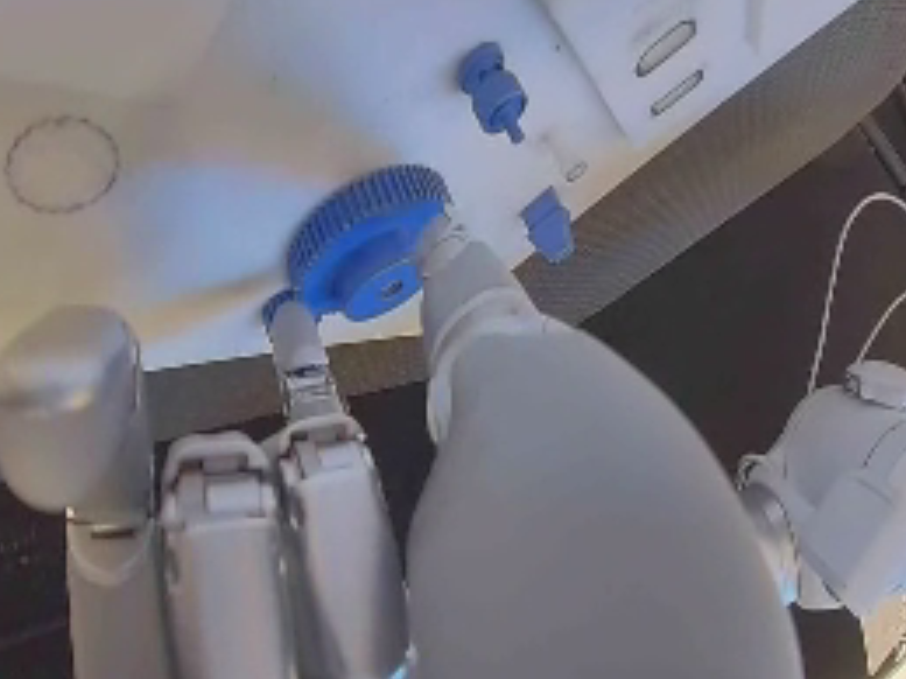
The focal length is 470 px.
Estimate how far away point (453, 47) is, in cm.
10.5
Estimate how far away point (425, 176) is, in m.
0.143
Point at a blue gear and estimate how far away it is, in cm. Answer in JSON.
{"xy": [355, 253], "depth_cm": 14.3}
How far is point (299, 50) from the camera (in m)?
0.085
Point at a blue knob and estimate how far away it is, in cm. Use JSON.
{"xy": [494, 96], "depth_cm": 10.9}
